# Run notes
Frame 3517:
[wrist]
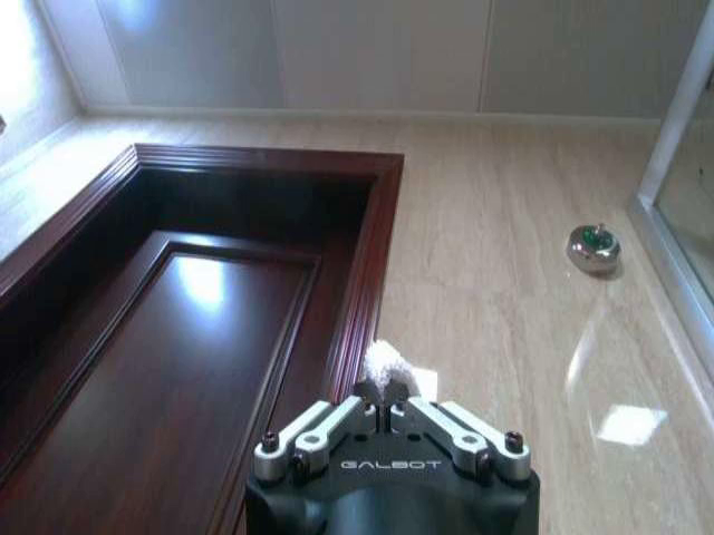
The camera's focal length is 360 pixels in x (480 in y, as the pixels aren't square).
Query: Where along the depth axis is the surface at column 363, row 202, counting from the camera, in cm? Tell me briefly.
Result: Estimated at 93.4 cm.
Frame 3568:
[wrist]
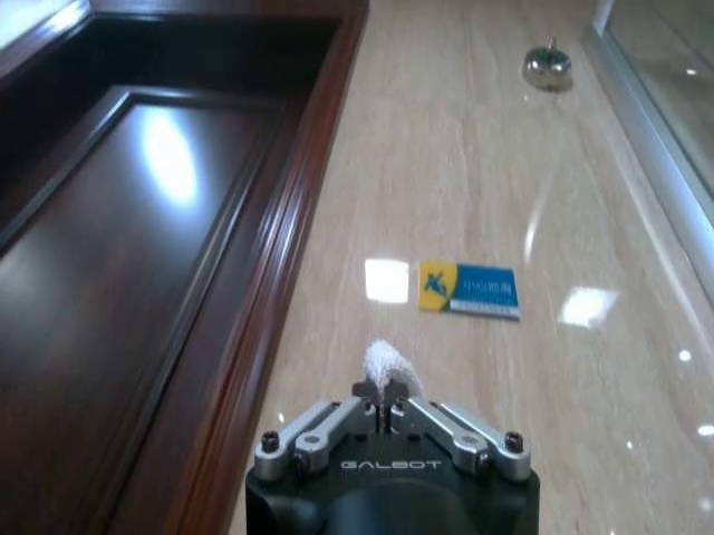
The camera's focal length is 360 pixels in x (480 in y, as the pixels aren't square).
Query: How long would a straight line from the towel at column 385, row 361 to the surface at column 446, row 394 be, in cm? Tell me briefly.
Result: Estimated: 19.3 cm.
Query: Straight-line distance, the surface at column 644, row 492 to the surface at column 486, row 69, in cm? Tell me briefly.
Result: My estimate is 64.4 cm.
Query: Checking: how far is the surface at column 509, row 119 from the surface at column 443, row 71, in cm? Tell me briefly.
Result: About 18.0 cm apart.
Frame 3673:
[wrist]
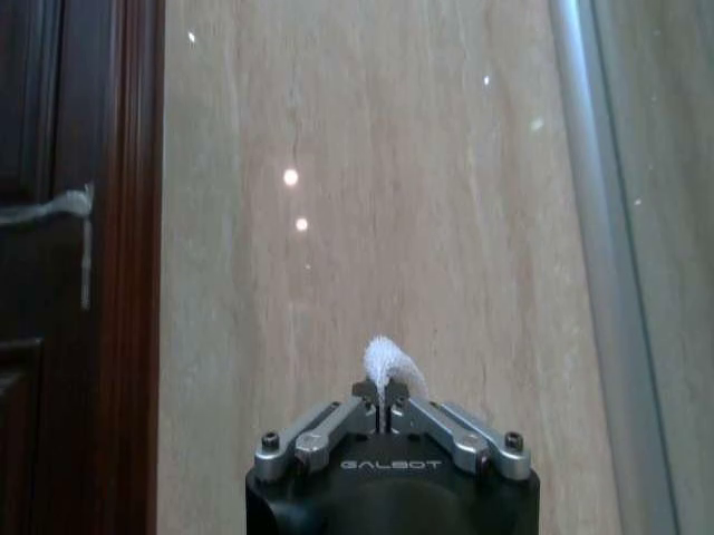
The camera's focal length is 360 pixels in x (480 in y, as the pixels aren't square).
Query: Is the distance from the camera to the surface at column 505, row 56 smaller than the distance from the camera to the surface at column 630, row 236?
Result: no
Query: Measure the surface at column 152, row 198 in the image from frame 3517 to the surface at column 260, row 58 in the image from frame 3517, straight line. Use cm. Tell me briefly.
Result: I get 45.5 cm.
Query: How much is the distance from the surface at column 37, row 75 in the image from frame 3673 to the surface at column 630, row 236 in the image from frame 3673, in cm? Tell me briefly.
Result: Straight line: 78.3 cm.
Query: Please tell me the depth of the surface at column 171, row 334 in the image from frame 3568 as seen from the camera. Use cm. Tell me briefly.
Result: Roughly 54.9 cm.
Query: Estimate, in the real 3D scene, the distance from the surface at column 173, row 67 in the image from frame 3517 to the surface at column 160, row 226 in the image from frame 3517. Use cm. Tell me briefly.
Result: Straight line: 44.2 cm.
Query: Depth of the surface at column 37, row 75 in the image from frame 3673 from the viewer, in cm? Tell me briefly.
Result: About 50.6 cm from the camera.
